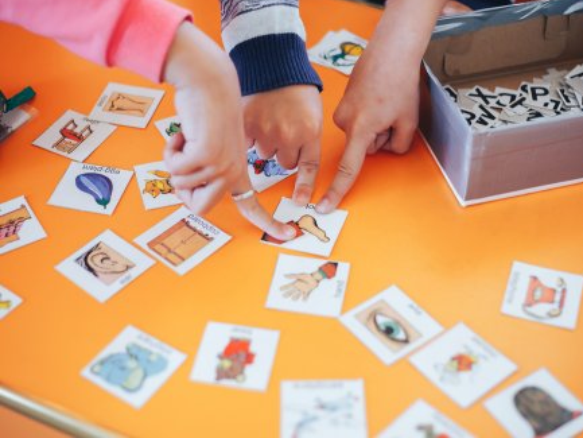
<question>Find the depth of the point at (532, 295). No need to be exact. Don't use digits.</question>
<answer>eighty-three centimetres</answer>
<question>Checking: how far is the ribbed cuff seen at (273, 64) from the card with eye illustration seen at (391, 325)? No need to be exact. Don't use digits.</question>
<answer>twenty-five centimetres</answer>
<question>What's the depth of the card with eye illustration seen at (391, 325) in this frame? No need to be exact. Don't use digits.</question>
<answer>eighty-one centimetres</answer>
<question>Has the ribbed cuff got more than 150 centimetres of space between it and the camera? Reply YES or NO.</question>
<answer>NO</answer>
